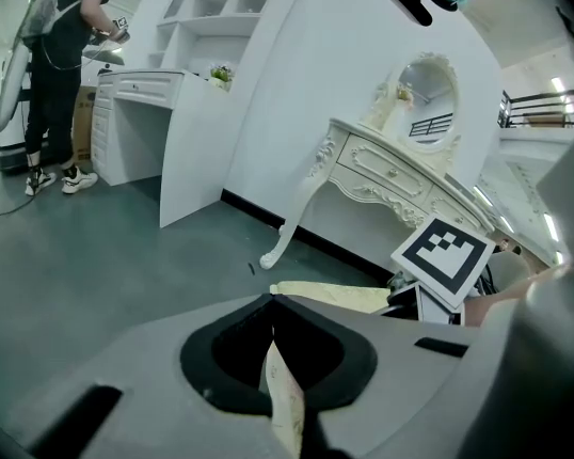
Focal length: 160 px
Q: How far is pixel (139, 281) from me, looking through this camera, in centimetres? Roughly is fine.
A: Around 47 centimeters.
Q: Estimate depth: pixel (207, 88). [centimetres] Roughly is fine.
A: Roughly 51 centimeters.
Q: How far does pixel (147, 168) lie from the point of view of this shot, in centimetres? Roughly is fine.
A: I'd estimate 94 centimeters.
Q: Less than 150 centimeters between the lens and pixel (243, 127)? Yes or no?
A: yes
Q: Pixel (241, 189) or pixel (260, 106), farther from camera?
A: Pixel (241, 189) is farther.
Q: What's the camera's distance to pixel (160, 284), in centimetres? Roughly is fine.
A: That's 51 centimeters.
